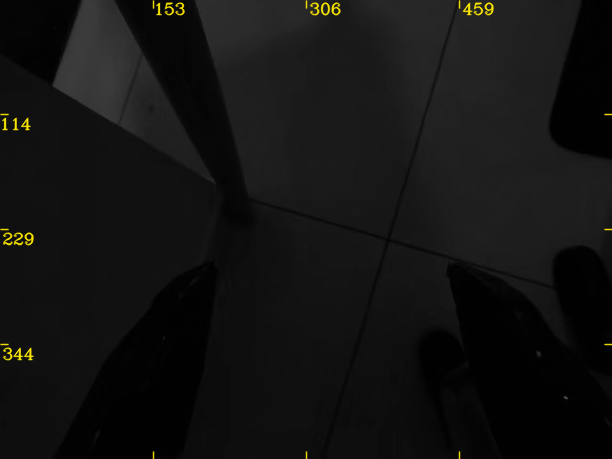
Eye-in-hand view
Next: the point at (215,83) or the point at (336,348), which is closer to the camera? Weighing the point at (215,83) against the point at (336,348) for camera distance, the nearer is the point at (215,83).
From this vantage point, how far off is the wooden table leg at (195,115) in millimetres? From where the picture was taken, the wooden table leg at (195,115) is about 373 millimeters away.
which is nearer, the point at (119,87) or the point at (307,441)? The nearer to the camera, of the point at (119,87) and the point at (307,441), is the point at (307,441).
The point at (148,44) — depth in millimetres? In camera coordinates, the point at (148,44) has a depth of 280 millimeters.
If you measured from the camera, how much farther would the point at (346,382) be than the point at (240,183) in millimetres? The offset in depth of the point at (346,382) relative to the point at (240,183) is 112 millimeters.
